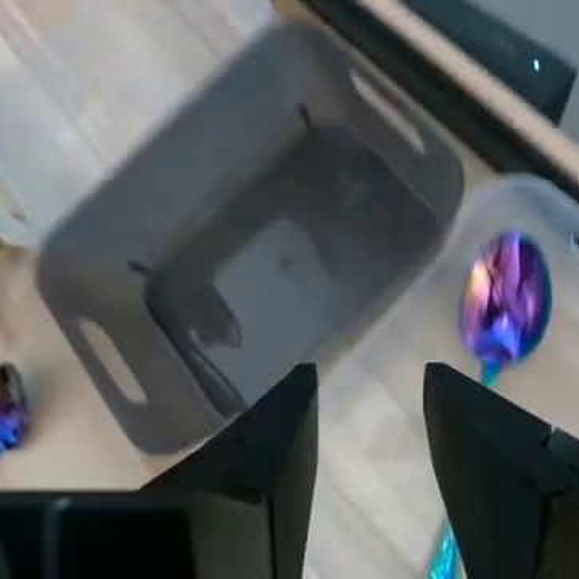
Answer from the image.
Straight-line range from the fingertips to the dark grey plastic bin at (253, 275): 22.7 cm.
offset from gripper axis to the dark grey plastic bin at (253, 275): 5.8 cm left, 5.0 cm down.
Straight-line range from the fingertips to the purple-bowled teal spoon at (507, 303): 16.1 cm.
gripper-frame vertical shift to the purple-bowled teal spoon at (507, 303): 3.8 cm down.
